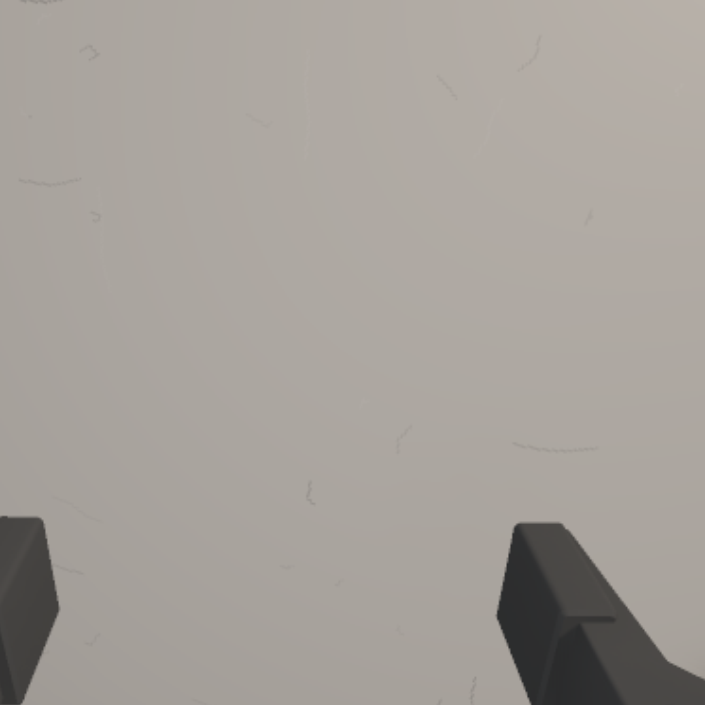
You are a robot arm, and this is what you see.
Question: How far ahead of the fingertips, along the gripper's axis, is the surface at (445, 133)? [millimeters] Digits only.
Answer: 58

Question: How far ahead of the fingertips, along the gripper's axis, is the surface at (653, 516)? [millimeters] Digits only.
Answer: 32

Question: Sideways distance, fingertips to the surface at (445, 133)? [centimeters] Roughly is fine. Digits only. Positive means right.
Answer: +3

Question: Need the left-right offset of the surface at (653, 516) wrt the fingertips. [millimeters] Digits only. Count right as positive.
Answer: +73

